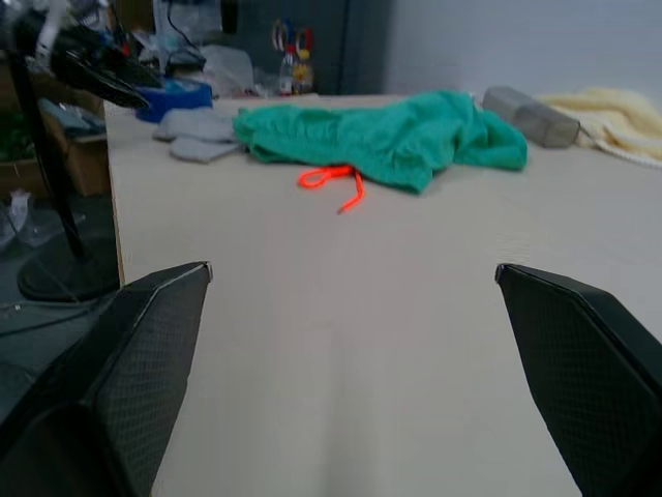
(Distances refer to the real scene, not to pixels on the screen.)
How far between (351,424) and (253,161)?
1.202ft

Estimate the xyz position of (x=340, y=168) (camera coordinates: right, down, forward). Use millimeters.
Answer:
(9, -89, 469)

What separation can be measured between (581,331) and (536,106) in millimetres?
708

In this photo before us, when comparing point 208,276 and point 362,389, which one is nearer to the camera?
point 208,276

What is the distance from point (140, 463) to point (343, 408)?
14.9 centimetres

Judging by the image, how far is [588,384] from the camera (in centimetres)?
6.7

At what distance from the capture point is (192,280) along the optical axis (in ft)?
0.299

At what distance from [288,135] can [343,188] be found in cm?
10.1

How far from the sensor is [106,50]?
43.4 cm

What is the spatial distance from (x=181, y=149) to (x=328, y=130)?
172 mm

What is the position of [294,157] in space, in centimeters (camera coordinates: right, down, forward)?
(-4.5, -10.1, 46.8)

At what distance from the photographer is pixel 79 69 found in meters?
0.410

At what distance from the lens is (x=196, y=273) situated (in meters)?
0.093

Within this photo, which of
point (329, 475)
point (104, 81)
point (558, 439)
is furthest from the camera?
point (104, 81)

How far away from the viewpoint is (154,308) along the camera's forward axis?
70 millimetres

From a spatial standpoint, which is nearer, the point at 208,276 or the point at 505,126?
the point at 208,276

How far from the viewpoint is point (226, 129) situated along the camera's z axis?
51.9cm

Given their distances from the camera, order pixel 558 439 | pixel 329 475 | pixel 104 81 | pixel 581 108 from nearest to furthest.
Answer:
pixel 558 439
pixel 329 475
pixel 104 81
pixel 581 108

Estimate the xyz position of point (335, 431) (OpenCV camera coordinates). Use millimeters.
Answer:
(1, 87, 190)

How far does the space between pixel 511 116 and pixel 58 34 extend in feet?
2.117

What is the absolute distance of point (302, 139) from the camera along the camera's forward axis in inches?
18.80

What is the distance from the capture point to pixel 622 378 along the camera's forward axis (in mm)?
60
